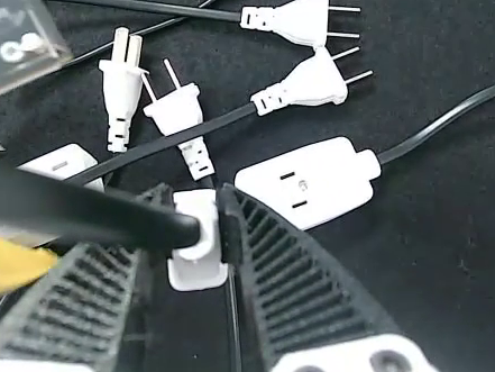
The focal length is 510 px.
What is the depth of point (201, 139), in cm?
21.9
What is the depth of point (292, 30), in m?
0.223
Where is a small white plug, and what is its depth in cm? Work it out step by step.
Position in the image: (122, 72)
Opposite edges: (118, 28), (128, 136)
Apparent size = sqrt((128 - 118)^2 + (136 - 28)^2) = 108 px
Real size ≈ 4.7 cm
Distance = focal length * real size / apparent size = 510 * 4.7 / 108 = 22.2 cm
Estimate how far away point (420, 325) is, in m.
0.200
